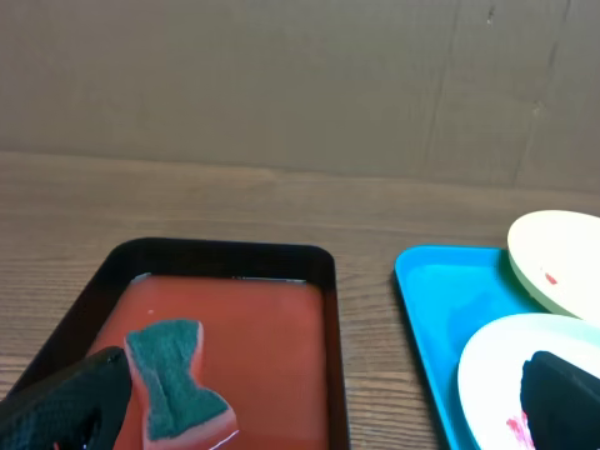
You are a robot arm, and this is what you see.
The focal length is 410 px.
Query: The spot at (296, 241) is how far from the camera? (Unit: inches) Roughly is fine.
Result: 18 inches or so.
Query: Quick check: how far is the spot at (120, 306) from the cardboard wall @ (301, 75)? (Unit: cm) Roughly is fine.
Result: That's roughly 38 centimeters.
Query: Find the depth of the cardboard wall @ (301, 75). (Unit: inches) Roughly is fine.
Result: That's 22 inches.
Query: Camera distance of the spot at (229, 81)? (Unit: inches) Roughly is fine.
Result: It's about 22 inches away.
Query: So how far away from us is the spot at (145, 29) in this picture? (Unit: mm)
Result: The camera is 542 millimeters from the spot at (145, 29).
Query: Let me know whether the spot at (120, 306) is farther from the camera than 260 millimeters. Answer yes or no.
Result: yes
